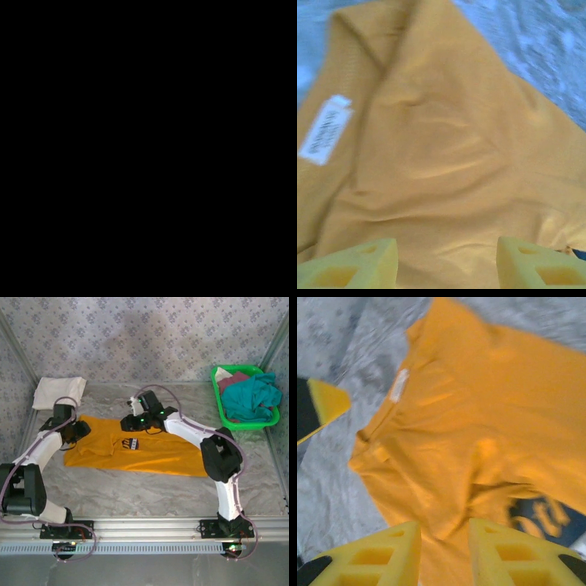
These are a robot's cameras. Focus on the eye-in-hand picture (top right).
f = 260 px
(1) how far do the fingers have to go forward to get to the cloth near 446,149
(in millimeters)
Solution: The fingertips would draw even with the cloth near 446,149 after a forward move of 106 millimeters.
